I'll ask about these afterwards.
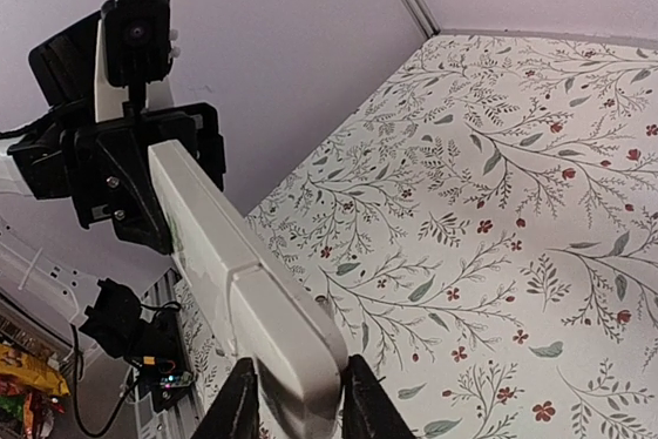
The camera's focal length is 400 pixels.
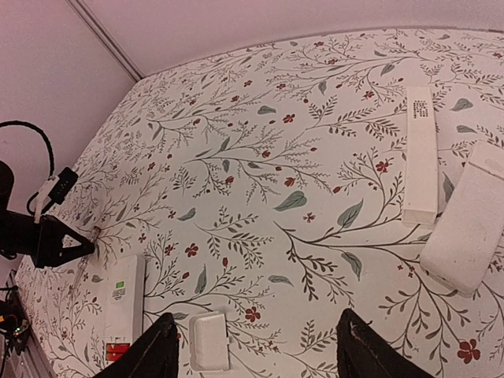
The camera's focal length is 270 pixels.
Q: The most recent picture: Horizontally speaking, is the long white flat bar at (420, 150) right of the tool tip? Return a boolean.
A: true
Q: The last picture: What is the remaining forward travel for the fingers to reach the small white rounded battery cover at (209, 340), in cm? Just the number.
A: 7.3
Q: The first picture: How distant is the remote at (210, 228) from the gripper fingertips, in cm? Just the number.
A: 5.0
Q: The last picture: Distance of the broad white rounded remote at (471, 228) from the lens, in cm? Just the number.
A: 15.5
